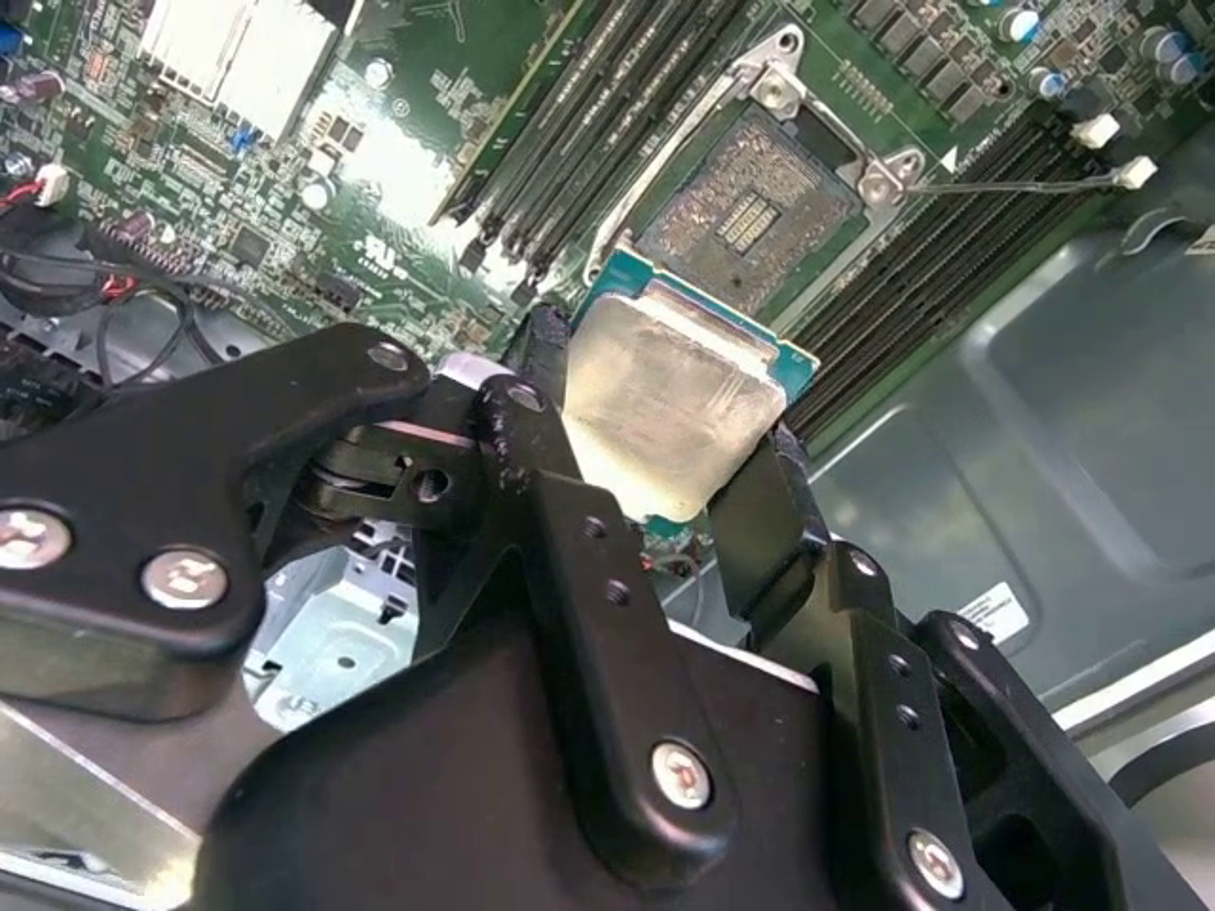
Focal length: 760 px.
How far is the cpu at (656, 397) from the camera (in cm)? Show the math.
Real span: about 4.2 cm
Endpoints: (569, 344), (751, 454)
Span in pixels = sqrt((751 - 569)^2 + (454 - 344)^2) = 213 px
Depth = focal length * real span / span in pixels = 760 * 4.2 / 213 = 15.0 cm
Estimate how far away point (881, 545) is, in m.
0.26
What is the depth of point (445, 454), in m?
0.10
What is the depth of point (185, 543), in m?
0.06
